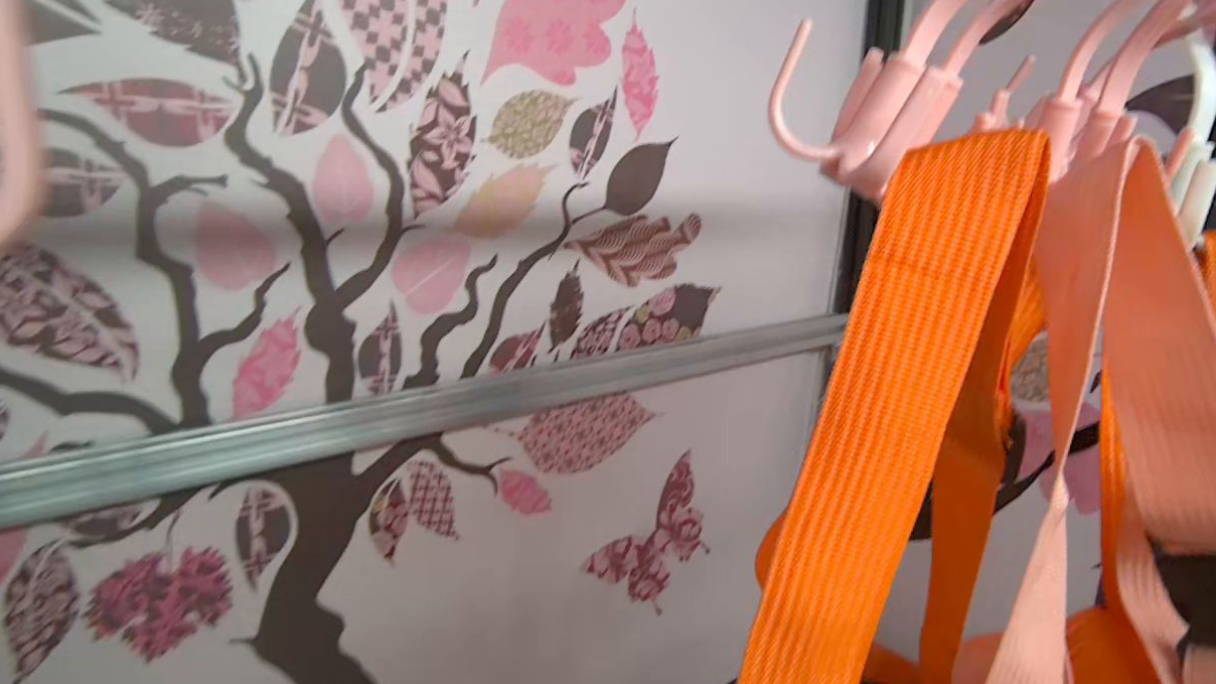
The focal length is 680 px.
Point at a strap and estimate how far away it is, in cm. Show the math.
Location: (967, 193)
Edges: (779, 531), (894, 572)
Size in pixels = √((894 - 779)² + (572 - 531)²) = 122 px
Physical size ≈ 3.5 cm
Depth = focal length · physical size / size in pixels = 680 · 3.5 / 122 = 19.5 cm
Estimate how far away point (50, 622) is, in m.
0.449
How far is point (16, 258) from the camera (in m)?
0.389
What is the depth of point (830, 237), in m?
0.843
